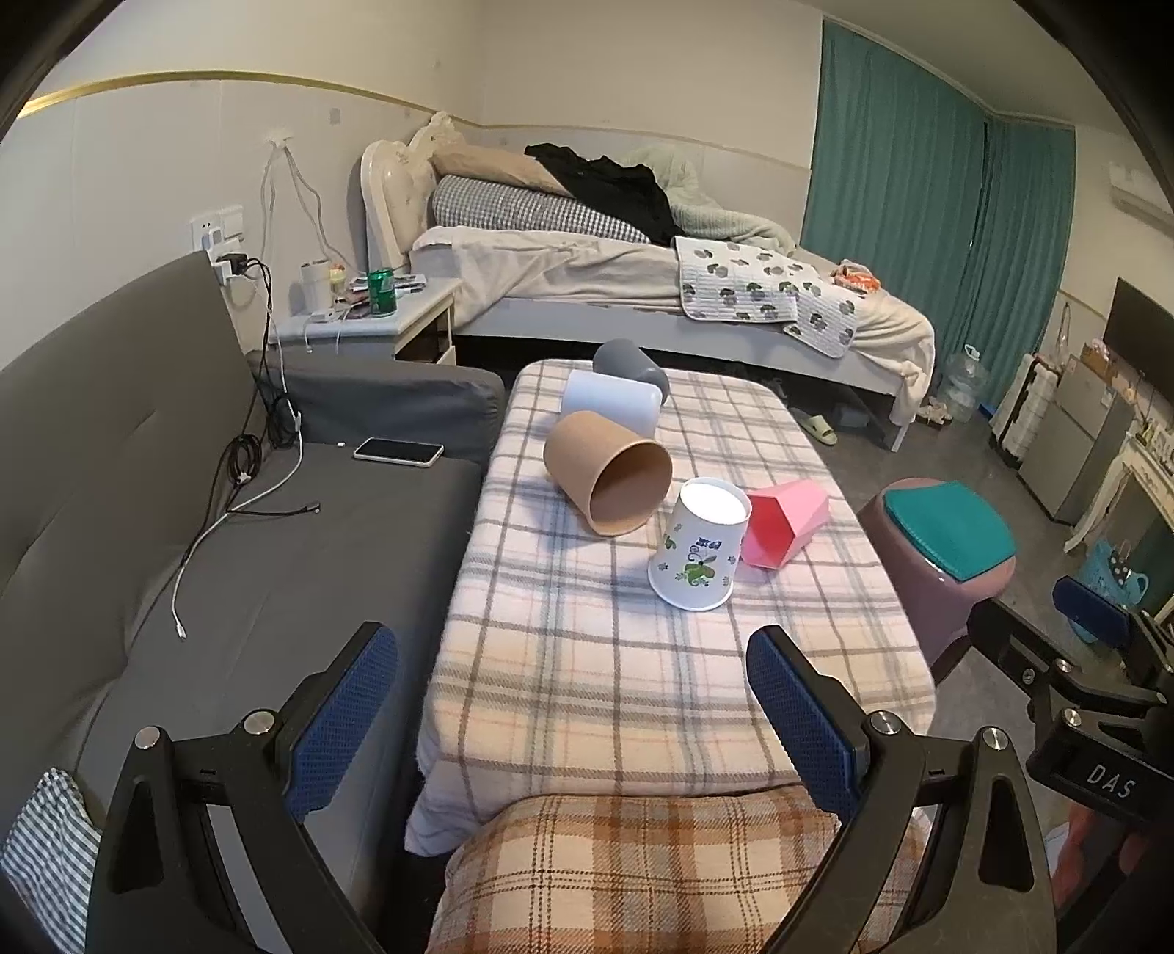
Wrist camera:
the brown paper cup @ 617,498 is the destination; in depth from the camera, the phone goes closer
To sit at the horizontal centre of the frame, the phone should move right.
the depth move for the white paper cup @ 695,561 to reach the phone, relative to the camera, is farther
